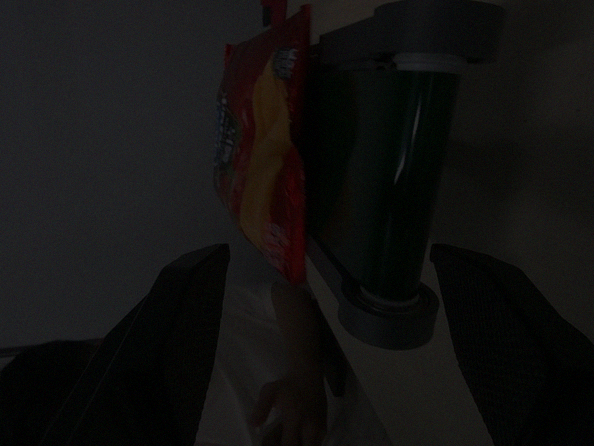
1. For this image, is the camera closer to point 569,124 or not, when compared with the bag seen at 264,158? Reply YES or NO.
YES
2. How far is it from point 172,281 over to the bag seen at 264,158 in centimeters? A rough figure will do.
~13 cm
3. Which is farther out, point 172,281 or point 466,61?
point 466,61
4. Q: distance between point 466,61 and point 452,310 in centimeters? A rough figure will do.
~7 cm
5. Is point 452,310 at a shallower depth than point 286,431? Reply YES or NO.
YES
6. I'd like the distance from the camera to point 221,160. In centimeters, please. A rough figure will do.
~28 cm
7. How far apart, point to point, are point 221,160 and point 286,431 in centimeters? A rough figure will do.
~39 cm
